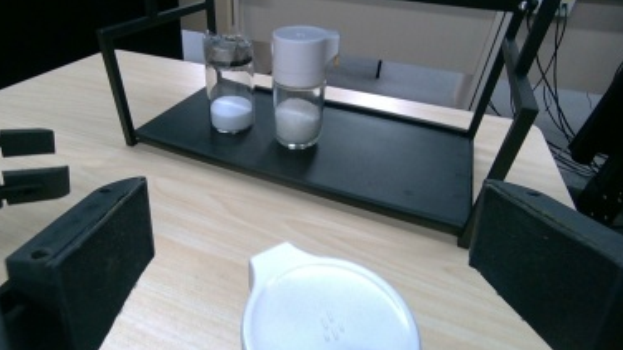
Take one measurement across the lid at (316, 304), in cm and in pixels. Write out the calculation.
Physical size ≈ 5.6 cm
Edges: (246, 304), (405, 304)
Size in the image = 405 - 246 = 159 px
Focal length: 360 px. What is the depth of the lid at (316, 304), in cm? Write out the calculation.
Depth = focal length · physical size / size in the image = 360 · 5.6 / 159 = 12.7 cm
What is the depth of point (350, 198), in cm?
35.6
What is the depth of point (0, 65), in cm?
114.8
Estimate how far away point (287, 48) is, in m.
0.359
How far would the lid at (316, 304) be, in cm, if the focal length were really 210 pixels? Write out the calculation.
Depth = focal length · physical size / size in the image = 210 · 5.6 / 159 = 7.4 cm
